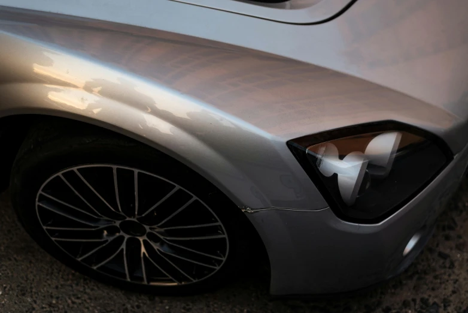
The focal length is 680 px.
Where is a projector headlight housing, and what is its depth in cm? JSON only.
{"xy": [371, 167], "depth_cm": 154.0}
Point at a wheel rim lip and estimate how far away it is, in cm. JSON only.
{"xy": [146, 228], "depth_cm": 176.5}
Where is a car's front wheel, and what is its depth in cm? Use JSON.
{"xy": [124, 211], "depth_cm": 173.1}
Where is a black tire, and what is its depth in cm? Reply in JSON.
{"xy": [116, 152], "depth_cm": 157.7}
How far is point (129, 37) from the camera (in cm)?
157.5
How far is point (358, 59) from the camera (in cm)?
160.1
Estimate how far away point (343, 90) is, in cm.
153.5
